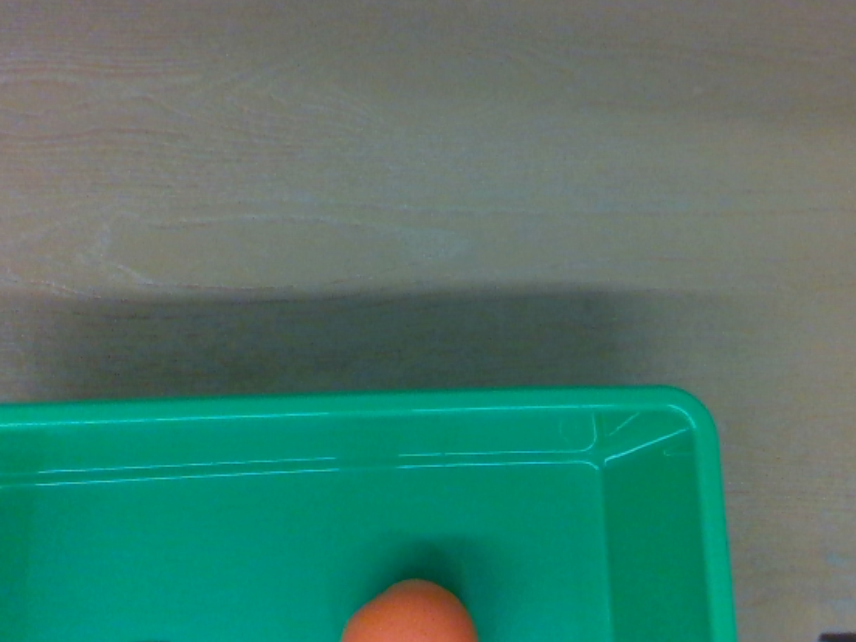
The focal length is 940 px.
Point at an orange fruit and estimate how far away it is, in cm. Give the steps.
Position in the image: (414, 631)
Edge pixels: (345, 629), (475, 629)
Span in the image = 475 − 345 = 130 px
True span ≈ 6.5 cm
Distance = focal length × true span ÷ span in the image = 940 × 6.5 ÷ 130 = 47.0 cm
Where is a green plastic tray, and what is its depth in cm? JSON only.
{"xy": [222, 528], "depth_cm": 53.6}
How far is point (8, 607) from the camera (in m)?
0.518
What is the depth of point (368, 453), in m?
0.545
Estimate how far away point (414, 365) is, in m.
0.565
